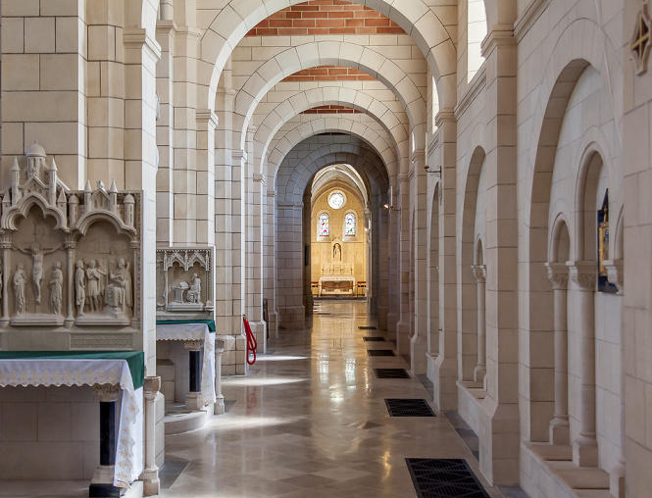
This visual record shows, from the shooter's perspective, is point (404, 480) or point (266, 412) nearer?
point (404, 480)

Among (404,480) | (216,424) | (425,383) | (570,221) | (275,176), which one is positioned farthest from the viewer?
(275,176)

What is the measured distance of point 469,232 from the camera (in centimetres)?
955

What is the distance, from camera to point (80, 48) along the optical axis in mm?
6070

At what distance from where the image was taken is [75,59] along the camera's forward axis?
19.7 ft

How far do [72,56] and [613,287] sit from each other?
4.75m

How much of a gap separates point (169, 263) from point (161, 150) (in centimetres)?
155

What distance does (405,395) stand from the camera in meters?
11.4

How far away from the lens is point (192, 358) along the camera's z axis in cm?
909

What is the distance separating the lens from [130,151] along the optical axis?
6.45 metres

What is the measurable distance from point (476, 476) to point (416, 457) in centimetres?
91

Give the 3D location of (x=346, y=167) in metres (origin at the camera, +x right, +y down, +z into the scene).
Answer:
(0.98, -3.89, 33.34)

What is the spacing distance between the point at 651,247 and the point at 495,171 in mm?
3945

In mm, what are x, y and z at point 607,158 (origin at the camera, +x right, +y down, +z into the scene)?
(1904, -614, 4765)

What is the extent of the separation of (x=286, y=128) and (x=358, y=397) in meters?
10.6

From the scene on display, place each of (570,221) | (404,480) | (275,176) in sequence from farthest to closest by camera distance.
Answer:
(275,176) > (404,480) > (570,221)

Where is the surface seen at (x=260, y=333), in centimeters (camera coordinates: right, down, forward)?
(-157, 202, 1675)

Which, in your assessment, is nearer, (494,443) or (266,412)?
(494,443)

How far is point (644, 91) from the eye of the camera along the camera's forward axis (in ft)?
10.0

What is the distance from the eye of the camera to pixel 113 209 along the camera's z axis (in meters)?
5.77

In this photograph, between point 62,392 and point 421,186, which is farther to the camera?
point 421,186

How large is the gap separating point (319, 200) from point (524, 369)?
37.1 meters

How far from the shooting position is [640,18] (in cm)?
305
